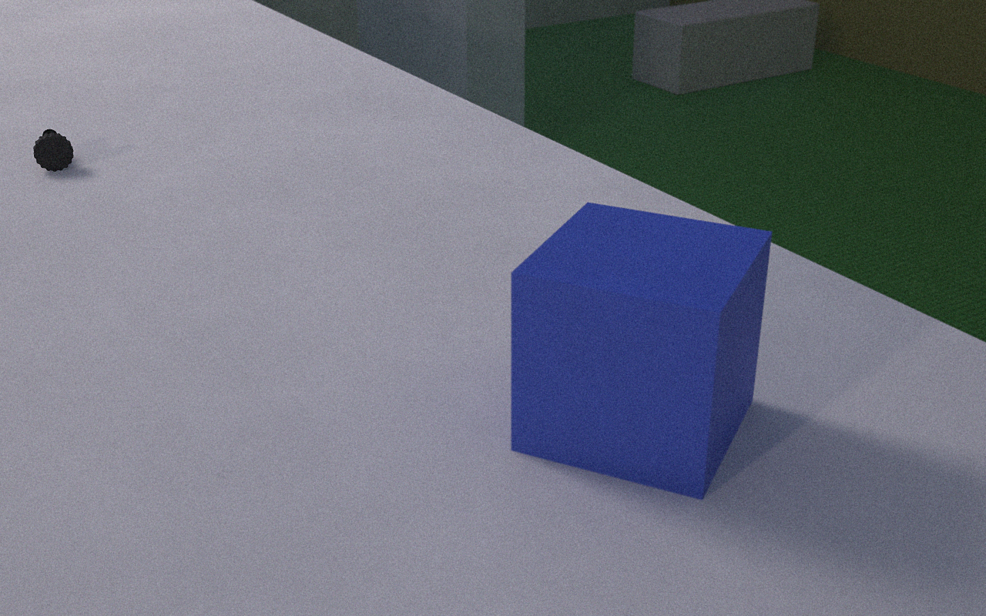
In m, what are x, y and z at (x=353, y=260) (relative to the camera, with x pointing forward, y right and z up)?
(0.352, -0.044, 0.015)

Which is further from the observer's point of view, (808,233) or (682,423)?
(808,233)

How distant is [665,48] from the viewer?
10.486 feet

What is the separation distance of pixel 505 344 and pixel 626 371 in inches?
2.87

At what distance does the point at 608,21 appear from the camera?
4095 millimetres

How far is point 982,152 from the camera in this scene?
2732 mm

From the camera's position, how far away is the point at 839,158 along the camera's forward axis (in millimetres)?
2703

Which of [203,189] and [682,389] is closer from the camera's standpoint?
[682,389]

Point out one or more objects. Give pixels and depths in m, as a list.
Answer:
- cube (637,345): 0.229 m

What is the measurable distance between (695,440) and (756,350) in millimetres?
42

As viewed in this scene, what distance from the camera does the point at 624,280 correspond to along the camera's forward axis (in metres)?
0.231

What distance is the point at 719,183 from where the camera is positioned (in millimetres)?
2550

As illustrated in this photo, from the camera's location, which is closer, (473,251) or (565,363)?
(565,363)

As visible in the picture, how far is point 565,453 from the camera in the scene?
0.817ft

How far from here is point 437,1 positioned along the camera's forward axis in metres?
2.545

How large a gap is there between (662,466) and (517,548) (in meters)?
0.038

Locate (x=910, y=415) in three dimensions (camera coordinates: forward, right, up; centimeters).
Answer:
(26.8, 10.1, -2.6)
